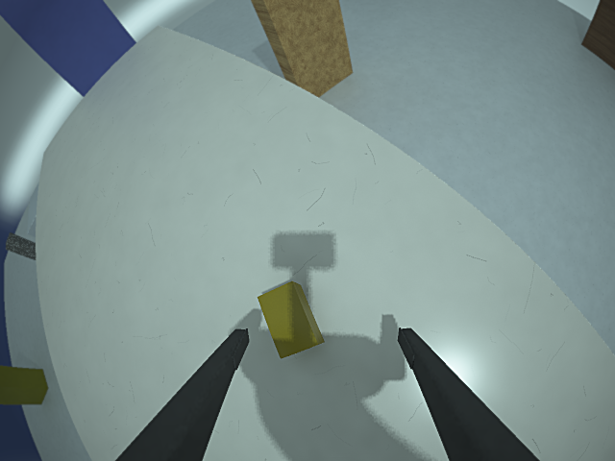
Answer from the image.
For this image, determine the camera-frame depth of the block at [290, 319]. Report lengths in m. approximately 0.184 metres
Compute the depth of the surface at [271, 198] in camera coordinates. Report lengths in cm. approximately 24.8 centimetres
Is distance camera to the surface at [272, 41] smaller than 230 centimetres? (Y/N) Y
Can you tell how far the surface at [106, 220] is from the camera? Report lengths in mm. approximately 320 millimetres
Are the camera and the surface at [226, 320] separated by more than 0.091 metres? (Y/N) Y
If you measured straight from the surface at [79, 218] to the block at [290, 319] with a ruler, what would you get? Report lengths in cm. approximately 43.4 centimetres
